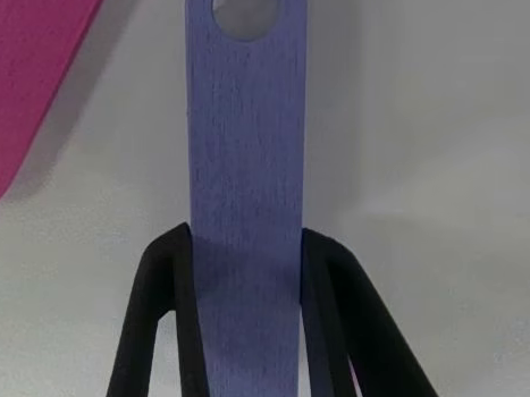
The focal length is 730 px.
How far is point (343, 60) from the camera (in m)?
0.122
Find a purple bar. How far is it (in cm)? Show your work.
Location: (244, 187)
Edges: (190, 208), (302, 208)
Size in pixels = 302 - 190 = 112 px
True size: about 1.7 cm
Distance from the camera = focal length * true size / size in pixels = 730 * 1.7 / 112 = 11.1 cm
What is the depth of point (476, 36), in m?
0.120
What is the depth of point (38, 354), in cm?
14.6
